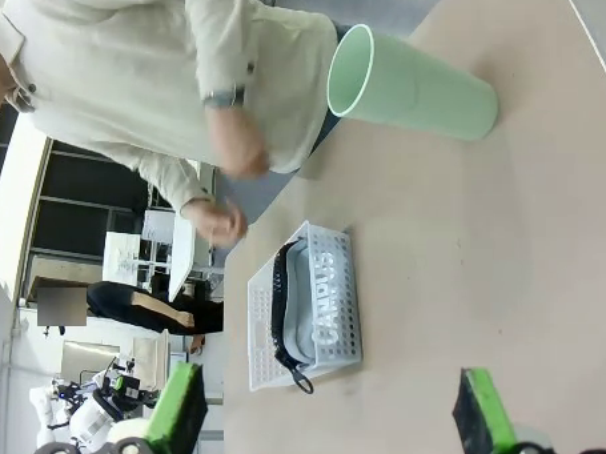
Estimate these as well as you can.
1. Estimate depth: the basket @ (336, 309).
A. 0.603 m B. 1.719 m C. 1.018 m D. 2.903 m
A
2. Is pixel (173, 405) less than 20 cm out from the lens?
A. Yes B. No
A
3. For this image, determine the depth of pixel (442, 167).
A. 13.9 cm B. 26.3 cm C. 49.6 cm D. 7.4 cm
C
